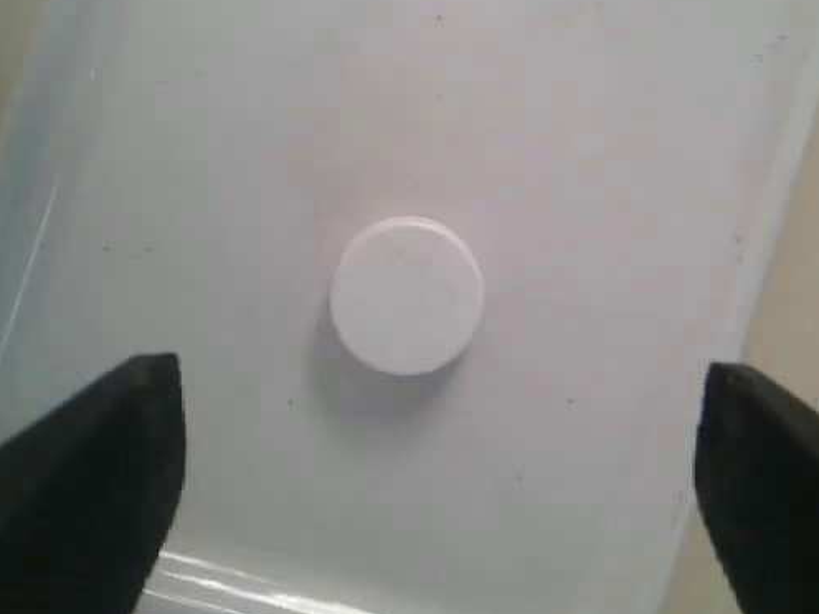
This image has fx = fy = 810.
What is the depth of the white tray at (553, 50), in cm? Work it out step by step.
Actual span: about 19.9 cm
Opposite edges: (27, 76), (752, 308)
Span in pixels = sqrt((752 - 27)^2 + (308 - 76)^2) = 761 px
Depth = focal length * actual span / span in pixels = 810 * 19.9 / 761 = 21.2 cm
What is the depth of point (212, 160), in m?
0.21
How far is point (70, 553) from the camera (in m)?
0.09
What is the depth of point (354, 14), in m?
0.21
